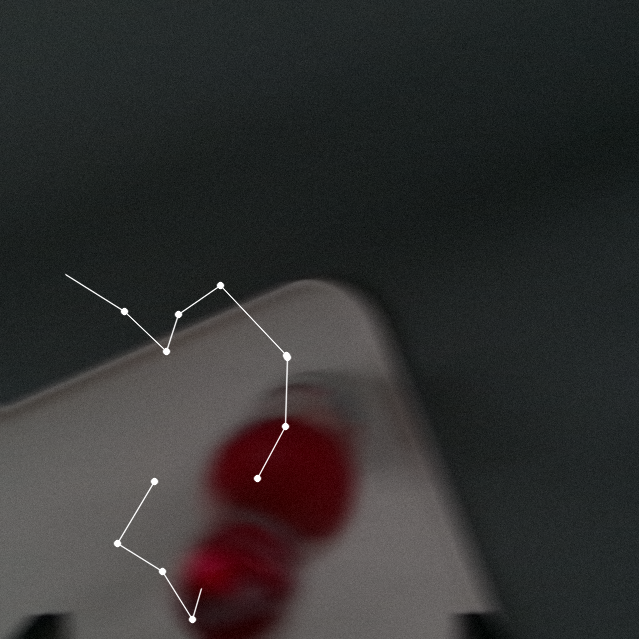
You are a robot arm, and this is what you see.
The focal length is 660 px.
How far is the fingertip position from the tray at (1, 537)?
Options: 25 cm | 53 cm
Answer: 25 cm
